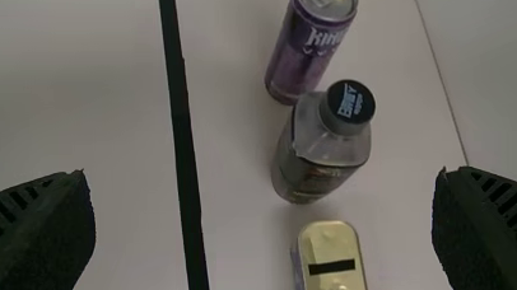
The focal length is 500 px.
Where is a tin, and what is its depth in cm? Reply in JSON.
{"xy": [332, 280], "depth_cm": 43.8}
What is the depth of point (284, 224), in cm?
49.4
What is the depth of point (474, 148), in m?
0.559
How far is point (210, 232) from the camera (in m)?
0.474
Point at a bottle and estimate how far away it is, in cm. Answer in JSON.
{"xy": [321, 144], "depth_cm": 39.1}
